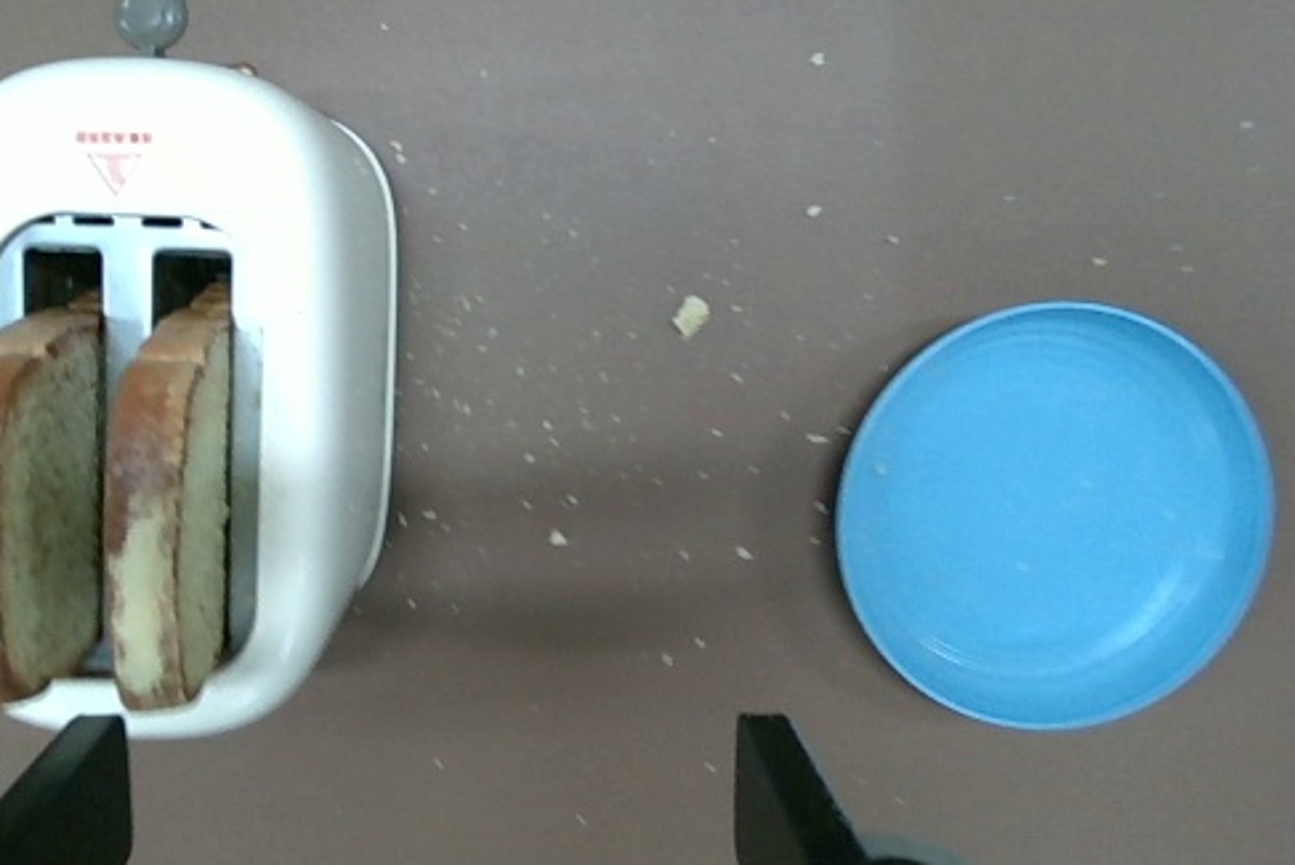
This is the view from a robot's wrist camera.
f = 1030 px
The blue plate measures 8 inches across.
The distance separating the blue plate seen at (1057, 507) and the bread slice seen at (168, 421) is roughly 17 inches.
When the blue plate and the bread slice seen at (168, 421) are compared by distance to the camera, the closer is the bread slice.
